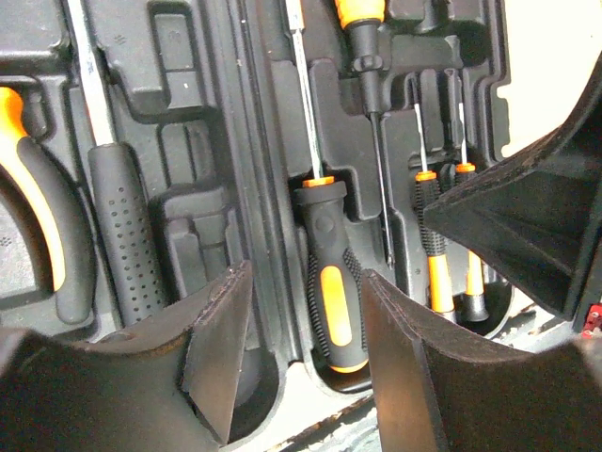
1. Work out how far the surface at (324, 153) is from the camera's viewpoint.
17.7 cm
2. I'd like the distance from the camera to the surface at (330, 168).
17.9 cm
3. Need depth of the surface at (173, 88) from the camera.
15.1 cm
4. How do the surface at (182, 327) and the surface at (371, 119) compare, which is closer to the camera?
The surface at (182, 327)
